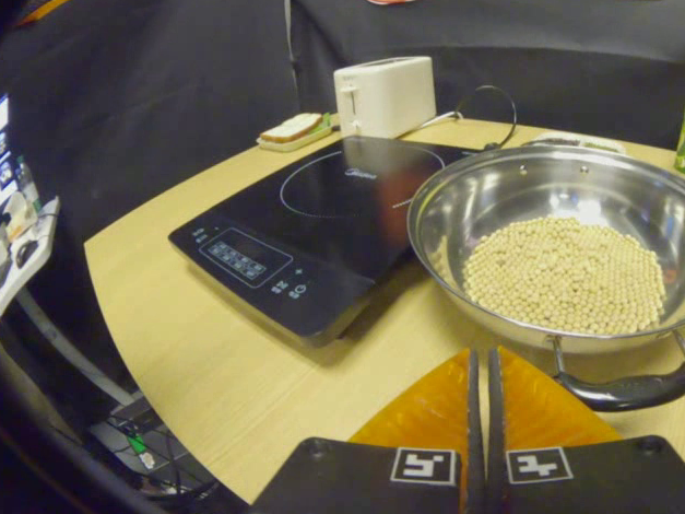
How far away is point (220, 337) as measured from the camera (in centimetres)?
29.9

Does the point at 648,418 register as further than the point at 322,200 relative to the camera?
No

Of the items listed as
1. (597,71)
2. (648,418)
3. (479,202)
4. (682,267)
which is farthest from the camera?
(597,71)

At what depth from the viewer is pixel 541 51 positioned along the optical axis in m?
0.55

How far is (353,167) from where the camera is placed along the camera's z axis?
42.4 cm

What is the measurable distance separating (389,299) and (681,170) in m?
0.48

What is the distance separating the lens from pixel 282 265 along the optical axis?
0.28m

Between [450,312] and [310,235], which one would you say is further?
[310,235]

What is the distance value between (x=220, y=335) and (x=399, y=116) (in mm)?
515

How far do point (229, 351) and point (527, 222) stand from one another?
1.047 ft

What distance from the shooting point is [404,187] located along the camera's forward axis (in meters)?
0.36

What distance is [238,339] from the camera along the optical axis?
0.29 metres

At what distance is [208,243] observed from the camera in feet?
1.10

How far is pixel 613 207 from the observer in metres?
0.28

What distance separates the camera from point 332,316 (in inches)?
9.11

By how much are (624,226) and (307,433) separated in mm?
356

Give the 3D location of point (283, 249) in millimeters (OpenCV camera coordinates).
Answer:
(-52, -6, 302)

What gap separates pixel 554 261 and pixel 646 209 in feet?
0.41

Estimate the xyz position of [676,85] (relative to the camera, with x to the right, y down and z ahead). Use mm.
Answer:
(637, -396, 379)

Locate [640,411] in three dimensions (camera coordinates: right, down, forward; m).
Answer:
(0.172, 0.125, 0.144)

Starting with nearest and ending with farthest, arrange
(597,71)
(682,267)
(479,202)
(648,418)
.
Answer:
(648,418), (682,267), (479,202), (597,71)

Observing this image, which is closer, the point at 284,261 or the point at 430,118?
the point at 284,261

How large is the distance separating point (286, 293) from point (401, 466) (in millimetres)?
194
